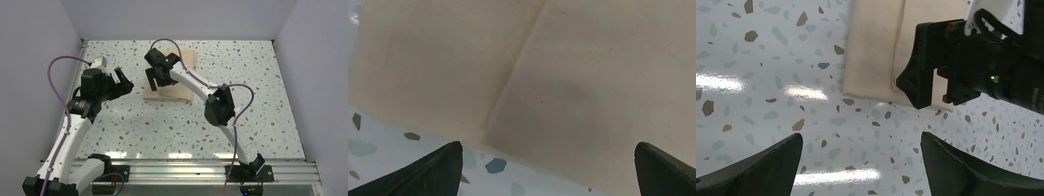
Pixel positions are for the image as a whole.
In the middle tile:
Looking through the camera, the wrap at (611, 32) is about 16.4 cm away.
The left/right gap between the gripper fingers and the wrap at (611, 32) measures 3.1 cm right.
